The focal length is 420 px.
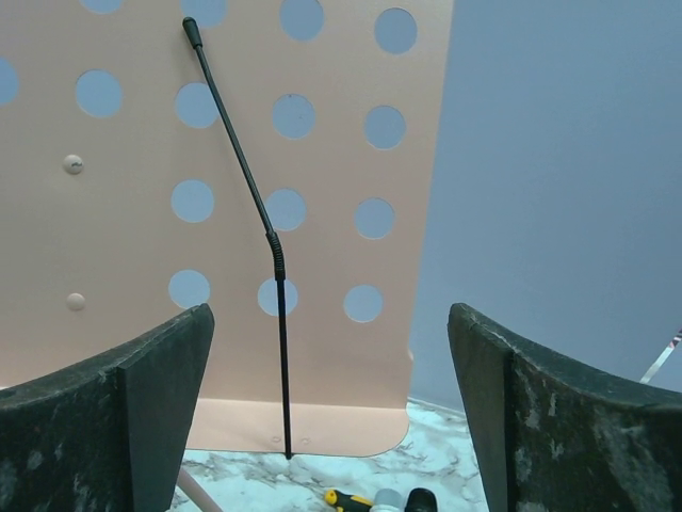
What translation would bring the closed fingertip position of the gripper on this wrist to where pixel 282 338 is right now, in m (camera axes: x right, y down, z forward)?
(-0.023, 0.018, 0.051)

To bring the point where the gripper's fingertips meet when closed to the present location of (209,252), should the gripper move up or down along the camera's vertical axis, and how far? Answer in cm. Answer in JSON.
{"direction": "up", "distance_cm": 2.3}

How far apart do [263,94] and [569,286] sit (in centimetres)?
58.3

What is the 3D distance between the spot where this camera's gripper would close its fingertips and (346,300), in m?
0.056

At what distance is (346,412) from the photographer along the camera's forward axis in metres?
0.211

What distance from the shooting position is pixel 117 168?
0.187 m

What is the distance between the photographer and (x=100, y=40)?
17.7cm

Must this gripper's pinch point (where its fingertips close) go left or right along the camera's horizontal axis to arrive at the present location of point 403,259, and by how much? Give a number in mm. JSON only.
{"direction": "right", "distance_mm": 34}

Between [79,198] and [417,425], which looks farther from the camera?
[417,425]

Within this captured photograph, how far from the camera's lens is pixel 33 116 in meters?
0.179

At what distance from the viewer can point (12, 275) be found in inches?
7.38

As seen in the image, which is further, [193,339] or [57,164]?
[57,164]

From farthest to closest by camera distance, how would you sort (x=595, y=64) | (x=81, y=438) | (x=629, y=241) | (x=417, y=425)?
(x=417, y=425), (x=629, y=241), (x=595, y=64), (x=81, y=438)

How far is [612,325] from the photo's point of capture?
2.090 feet

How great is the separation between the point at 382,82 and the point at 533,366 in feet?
0.483

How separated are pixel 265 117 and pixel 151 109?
5.0 cm

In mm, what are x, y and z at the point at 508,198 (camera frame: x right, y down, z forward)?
(228, -83, 576)

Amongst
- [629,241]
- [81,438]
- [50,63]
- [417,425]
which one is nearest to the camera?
[81,438]

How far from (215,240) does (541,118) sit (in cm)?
47.2

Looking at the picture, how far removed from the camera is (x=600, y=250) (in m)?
0.582

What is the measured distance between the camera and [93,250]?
19.0 centimetres

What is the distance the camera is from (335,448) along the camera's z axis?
0.624ft

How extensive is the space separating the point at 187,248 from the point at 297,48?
10.4 centimetres

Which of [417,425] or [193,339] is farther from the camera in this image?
[417,425]

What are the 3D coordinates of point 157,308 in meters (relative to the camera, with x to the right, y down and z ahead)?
(-0.090, 0.024, 0.199)

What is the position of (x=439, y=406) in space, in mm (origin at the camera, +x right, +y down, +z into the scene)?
(179, 278, 784)

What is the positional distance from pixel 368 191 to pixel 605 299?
0.573m
